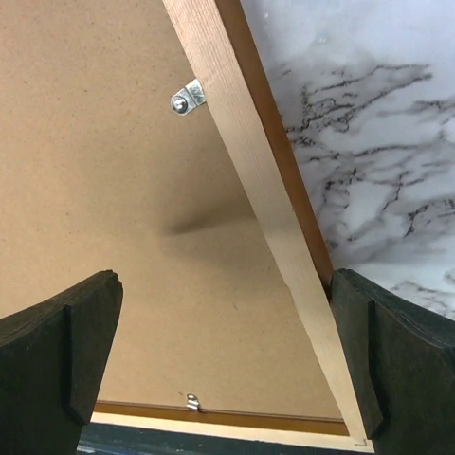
Query: Is the brown backing board at (70, 174) still farther away than 70 mm along the line the tool tip is pointing?
Result: nope
Query: Fingertips: closer than 76 mm to the small metal clip at (192, 400)?
Result: nope
Query: Need the left-right offset of the brown backing board at (70, 174) wrt the fingertips. I need it in millimetres. Use a full sentence.
Result: The arm's lateral step to align the jaws with the brown backing board at (70, 174) is 72 mm to the left.
